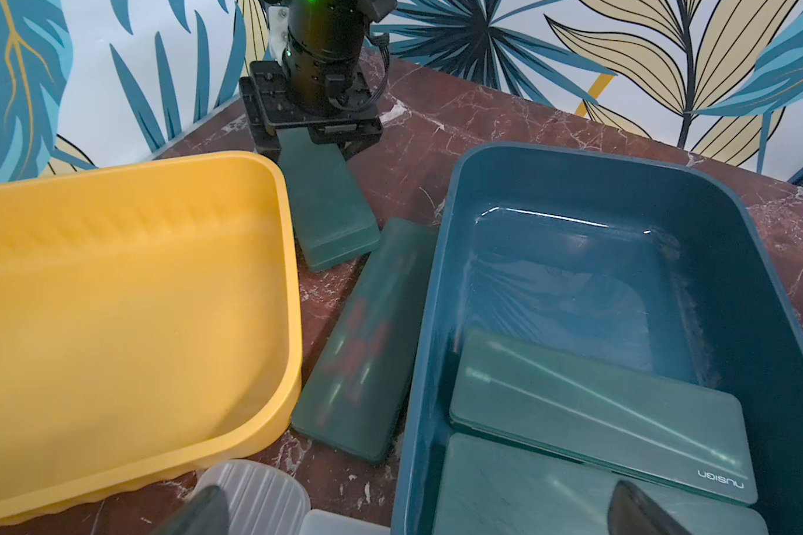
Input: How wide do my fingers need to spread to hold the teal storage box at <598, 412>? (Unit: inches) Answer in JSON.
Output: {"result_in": 2.8}
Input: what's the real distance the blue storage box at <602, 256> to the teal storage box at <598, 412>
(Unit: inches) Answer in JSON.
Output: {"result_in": 6.5}
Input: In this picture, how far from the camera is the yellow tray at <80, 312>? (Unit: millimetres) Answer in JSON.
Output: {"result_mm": 334}
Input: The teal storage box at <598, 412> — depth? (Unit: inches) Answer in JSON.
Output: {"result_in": 10.7}
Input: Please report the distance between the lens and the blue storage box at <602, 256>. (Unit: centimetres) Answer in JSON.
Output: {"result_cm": 38.7}
